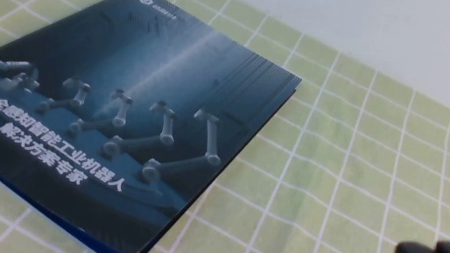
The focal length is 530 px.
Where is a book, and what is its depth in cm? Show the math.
Position in the image: (111, 113)
Opposite edges: (26, 35), (213, 179)
Span in pixels = √((213 - 26)² + (179 - 35)²) = 236 px
Physical span ≈ 20.9 cm
Depth = focal length × physical span / span in pixels = 530 × 20.9 / 236 = 46.9 cm
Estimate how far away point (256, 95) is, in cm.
52.4
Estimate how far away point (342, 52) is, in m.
0.644
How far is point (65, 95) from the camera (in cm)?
43.3
